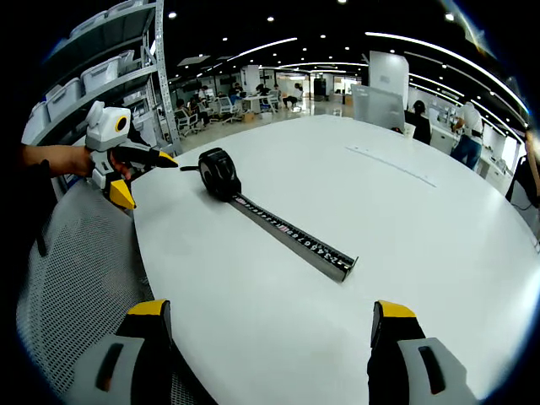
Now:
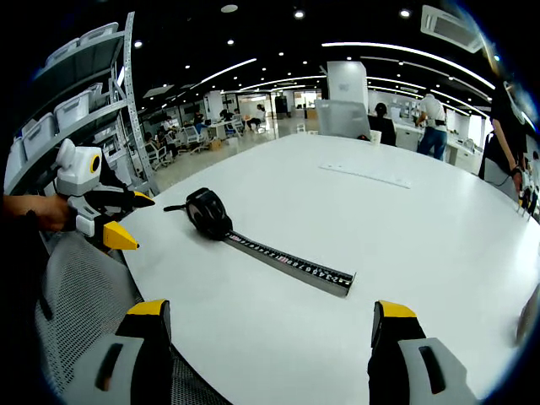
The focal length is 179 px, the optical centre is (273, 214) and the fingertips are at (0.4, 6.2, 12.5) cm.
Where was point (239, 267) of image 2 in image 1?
[240, 231]
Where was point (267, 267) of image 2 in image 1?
[266, 235]
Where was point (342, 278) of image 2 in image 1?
[341, 260]
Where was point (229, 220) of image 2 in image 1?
[239, 183]
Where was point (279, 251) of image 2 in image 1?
[282, 219]
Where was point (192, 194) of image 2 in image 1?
[205, 152]
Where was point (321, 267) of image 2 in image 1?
[322, 244]
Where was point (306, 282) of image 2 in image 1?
[303, 257]
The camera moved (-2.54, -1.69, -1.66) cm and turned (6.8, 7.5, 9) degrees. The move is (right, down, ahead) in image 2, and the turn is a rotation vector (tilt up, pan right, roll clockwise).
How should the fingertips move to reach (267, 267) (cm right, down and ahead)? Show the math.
In image 1: (266, 235)
Lens distortion: small
Without the rotation = (266, 235) rotated by (-6.8, -7.5, -9) degrees = (247, 260)
Parallax in x = 247 - 267 = -20 px
Pixels from centre = 247 - 273 = -26 px
Depth = (focal length × move right - pixels from centre × move ahead) / parallax = (179 × (-2.54) - (-26) × (-1.66)) / (-20) = (-454.66 - 43.16) / (-20) = -497.82 / (-20) = 24.9 cm
Right of the camera ≈ -0.9 cm
Down from the camera ≈ 7.7 cm
From the fingertips = (right, down, depth) - fingertips = (-0.9, 7.7, 24.9) - (0.4, 6.2, 12.5) = (-1.3, 1.5, 12.4) cm
If I closed now, would that point be between the fingertips? no
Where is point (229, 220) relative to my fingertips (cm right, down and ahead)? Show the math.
In image 1: (239, 183)
Lens distortion: small
Without the rotation = (239, 183) rotated by (-6.8, -7.5, -9) degrees = (212, 211)
Parallax in x = 212 - 229 = -17 px
Pixels from centre = 212 - 273 = -61 px
Depth = (focal length × move right - pixels from centre × move ahead) / parallax = (179 × (-2.54) - (-61) × (-1.66)) / (-17) = (-454.66 - 101.26) / (-17) = -555.92 / (-17) = 32.7 cm
Right of the camera = (x - centre x) × depth / focal length = (229 - 273) × 32.7 / 179 = -8.0 cm
Down from the camera = (y - centre y) × depth / focal length = (220 - 214) × 32.7 / 179 = 1.1 cm
From the fingertips = (right, down, depth) - fingertips = (-8.0, 1.1, 32.7) - (0.4, 6.2, 12.5) = (-8.4, -5.1, 20.2) cm
If I closed now, would that point be between the fingertips? no
